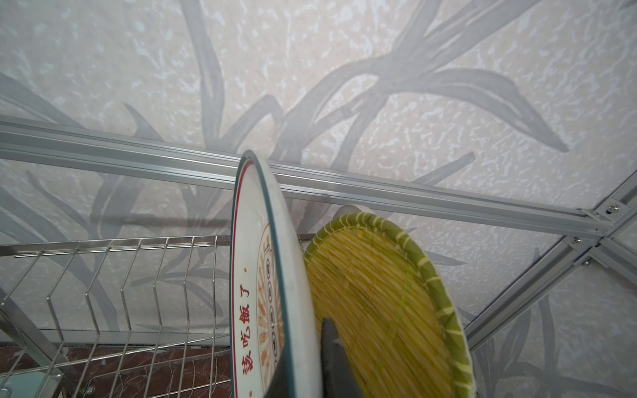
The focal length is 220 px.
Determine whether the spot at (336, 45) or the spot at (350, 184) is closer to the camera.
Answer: The spot at (336, 45)
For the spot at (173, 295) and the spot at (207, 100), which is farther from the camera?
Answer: The spot at (173, 295)
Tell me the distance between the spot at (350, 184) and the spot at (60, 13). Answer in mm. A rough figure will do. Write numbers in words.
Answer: Three hundred thirteen millimetres
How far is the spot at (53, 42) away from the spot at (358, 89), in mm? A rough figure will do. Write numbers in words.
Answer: Two hundred ninety-four millimetres
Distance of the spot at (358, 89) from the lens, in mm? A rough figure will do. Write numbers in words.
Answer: Two hundred fifty millimetres
